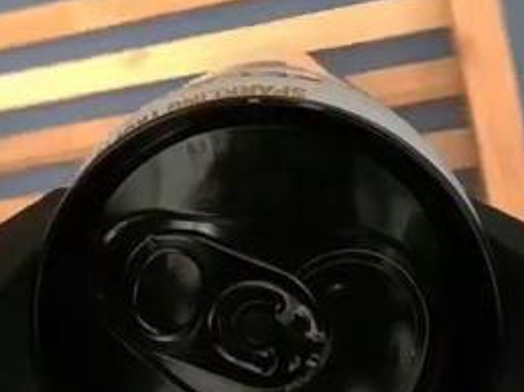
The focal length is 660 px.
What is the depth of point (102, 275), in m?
0.081
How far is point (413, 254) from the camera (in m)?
0.077
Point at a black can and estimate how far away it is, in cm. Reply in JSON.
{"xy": [267, 301], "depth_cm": 7.8}
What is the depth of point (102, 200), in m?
0.081
